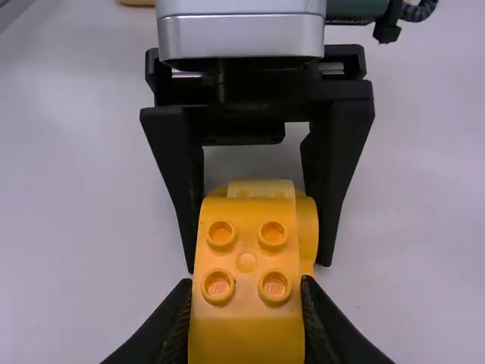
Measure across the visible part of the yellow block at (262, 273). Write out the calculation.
Physical size ≈ 3.2 cm
Endpoints: (195, 268), (300, 277)
Size in the image = sqrt((300 - 195)^2 + (277 - 268)^2) = 105 px
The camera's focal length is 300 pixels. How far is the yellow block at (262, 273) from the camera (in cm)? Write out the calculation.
Distance = focal length * physical size / size in the image = 300 * 3.2 / 105 = 9.1 cm
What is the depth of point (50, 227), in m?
0.170
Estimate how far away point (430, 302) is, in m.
0.147
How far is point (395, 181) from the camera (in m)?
0.195
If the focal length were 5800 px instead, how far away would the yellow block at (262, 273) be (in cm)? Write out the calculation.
Distance = focal length * physical size / size in the image = 5800 * 3.2 / 105 = 176.8 cm
